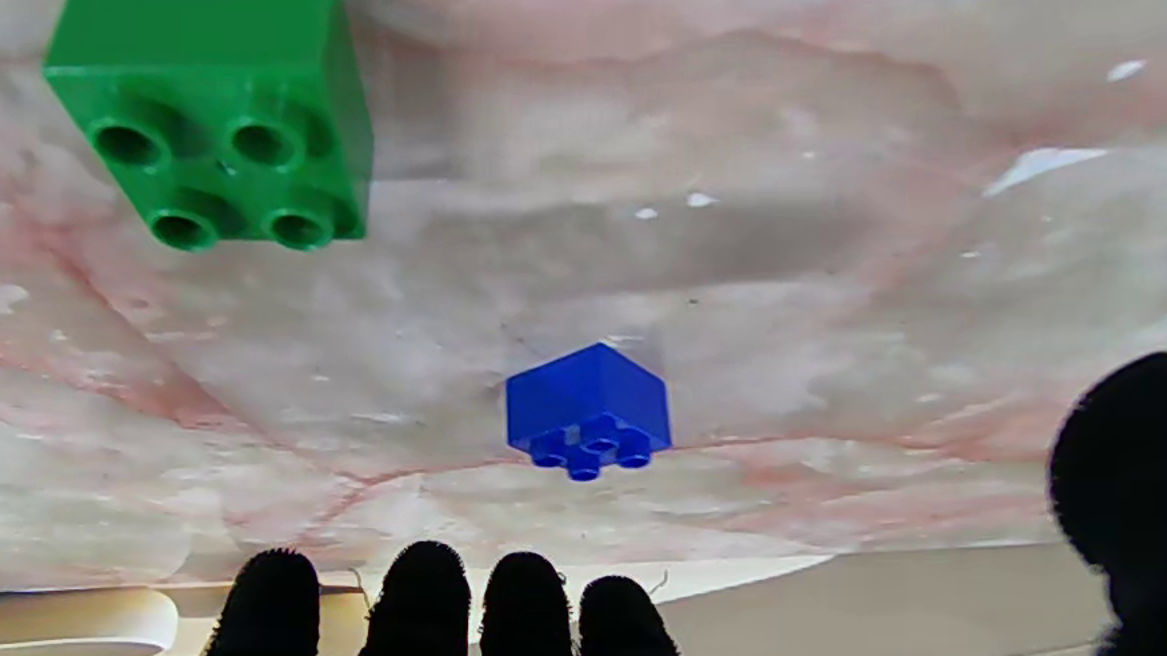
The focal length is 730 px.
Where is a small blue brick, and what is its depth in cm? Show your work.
Location: (584, 406)
Edge pixels: (506, 435), (665, 393)
Span in pixels = √((665 - 506)² + (435 - 393)²) = 164 px
True span ≈ 4.4 cm
Depth = focal length · true span / span in pixels = 730 · 4.4 / 164 = 19.6 cm
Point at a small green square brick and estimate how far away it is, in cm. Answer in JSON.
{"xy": [199, 66], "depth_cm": 8.2}
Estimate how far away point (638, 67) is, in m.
0.107
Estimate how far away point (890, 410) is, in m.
0.224
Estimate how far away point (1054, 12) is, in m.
0.100
